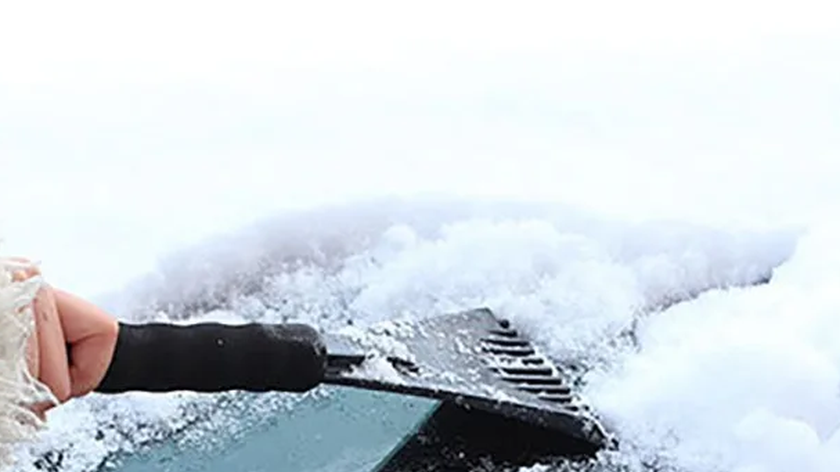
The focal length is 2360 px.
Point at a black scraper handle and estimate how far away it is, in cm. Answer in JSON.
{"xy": [216, 359], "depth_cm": 119.7}
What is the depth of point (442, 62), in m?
1.69
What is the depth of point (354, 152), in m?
1.57
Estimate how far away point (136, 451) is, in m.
1.33
